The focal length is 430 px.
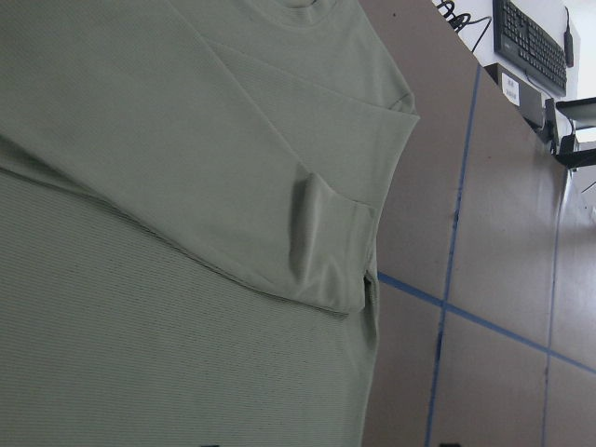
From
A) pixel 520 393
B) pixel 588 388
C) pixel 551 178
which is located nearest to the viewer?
pixel 520 393

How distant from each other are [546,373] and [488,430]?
0.25m

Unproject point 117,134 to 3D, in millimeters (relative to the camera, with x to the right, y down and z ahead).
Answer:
(-126, -64, 301)

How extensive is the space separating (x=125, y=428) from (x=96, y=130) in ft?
0.67

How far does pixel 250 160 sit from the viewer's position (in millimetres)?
378

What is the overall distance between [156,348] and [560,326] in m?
0.86

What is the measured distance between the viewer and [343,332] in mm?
447

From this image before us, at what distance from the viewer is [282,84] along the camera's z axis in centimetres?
40.9

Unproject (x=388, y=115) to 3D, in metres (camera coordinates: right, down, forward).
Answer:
(0.107, -0.131, 0.515)

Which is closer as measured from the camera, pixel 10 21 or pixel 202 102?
pixel 10 21

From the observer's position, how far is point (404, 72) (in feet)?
1.81

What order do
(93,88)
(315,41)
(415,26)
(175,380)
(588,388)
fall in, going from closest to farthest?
(93,88), (175,380), (315,41), (415,26), (588,388)

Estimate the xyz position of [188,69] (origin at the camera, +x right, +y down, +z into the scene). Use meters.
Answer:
(-0.087, -0.124, 0.343)

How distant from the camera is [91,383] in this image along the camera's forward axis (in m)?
0.28

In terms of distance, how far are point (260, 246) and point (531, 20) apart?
107.6 centimetres

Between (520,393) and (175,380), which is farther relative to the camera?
(520,393)

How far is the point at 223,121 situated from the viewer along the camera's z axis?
362 mm

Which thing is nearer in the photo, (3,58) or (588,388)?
(3,58)

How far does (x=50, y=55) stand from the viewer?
0.28 meters

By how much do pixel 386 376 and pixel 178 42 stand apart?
40.1 centimetres

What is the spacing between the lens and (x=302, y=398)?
40.5 cm

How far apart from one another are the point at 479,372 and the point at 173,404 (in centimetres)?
49.1

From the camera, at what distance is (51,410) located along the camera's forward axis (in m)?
0.27
